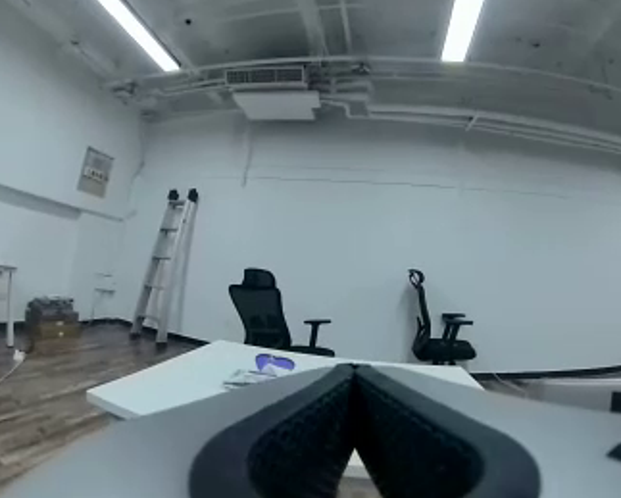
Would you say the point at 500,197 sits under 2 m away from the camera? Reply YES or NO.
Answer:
NO
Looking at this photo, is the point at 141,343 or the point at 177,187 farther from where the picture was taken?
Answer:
My answer is the point at 177,187.
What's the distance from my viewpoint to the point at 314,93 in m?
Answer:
It's 2.70 m away.
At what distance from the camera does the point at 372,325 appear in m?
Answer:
Somewhere near 2.97 m.
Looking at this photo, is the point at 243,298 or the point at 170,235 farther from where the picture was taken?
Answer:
The point at 170,235 is farther.
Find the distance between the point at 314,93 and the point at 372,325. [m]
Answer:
~2.48 m
